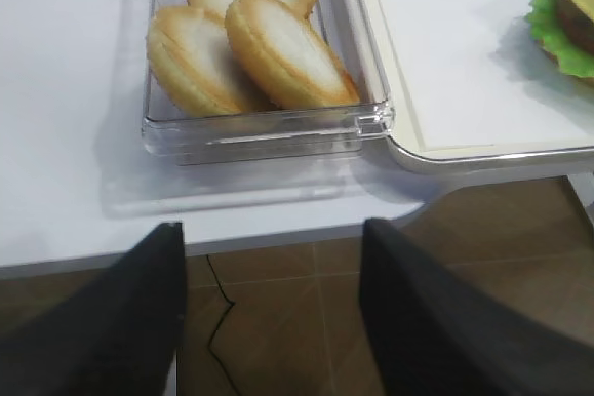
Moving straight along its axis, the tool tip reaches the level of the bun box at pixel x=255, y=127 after 5.8 in.
